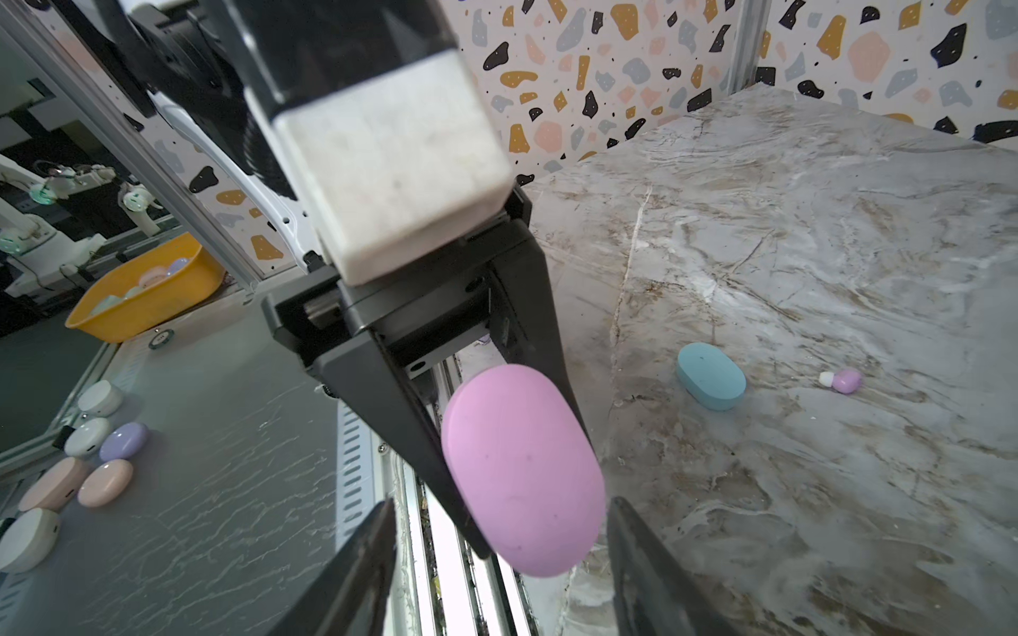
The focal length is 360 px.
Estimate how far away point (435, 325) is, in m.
0.140
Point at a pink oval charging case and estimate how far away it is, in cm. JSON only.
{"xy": [520, 468], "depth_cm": 10.2}
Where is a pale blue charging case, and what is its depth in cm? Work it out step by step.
Location: (711, 375)
Endpoints: (691, 394), (728, 357)
Size in pixels = √((728 − 691)² + (394 − 357)²) = 52 px
True size ≈ 4.6 cm
Depth = focal length × true size / size in pixels = 360 × 4.6 / 52 = 31.8 cm
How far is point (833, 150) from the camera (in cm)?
50.2
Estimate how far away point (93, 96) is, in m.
0.451
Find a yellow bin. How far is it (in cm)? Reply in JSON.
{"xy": [146, 297], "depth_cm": 60.0}
